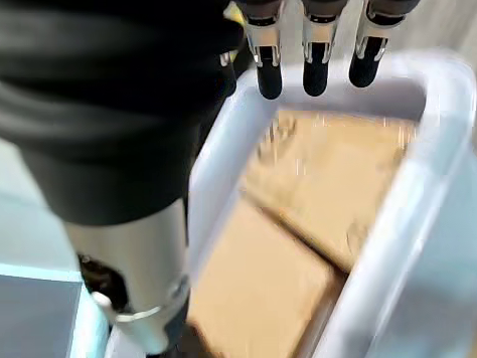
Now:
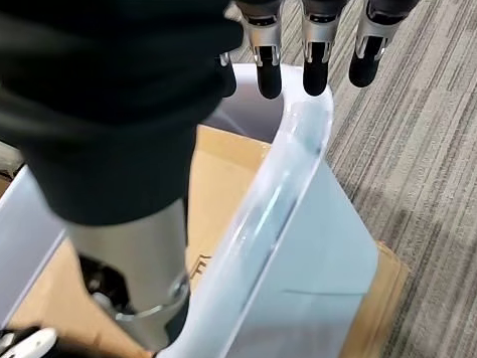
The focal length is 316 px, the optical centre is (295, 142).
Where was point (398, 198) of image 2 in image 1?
out of view
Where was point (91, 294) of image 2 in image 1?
on the gripper
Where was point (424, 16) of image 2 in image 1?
out of view
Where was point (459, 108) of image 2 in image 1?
out of view
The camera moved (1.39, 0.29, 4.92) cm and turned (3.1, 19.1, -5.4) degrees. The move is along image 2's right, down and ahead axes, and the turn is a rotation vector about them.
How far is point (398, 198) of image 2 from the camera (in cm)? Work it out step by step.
Same point in image 1: out of view, so can't triangulate
Depth ≈ 60.4 cm
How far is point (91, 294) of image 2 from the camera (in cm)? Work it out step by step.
Same point in image 1: it moves with the camera, so can't triangulate
Depth ≈ 7.2 cm
